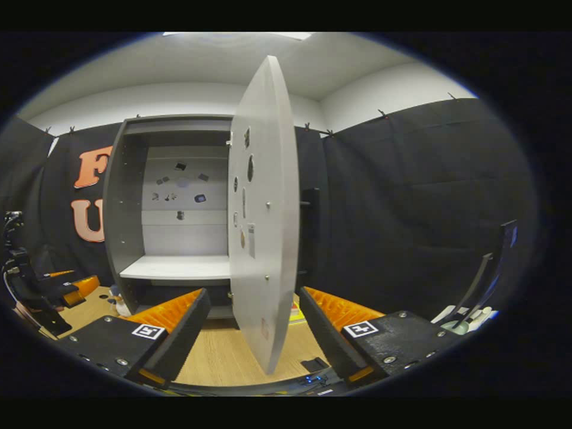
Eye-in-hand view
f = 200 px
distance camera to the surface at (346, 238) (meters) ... 1.15
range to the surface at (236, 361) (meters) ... 0.41
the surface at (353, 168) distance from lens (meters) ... 1.11
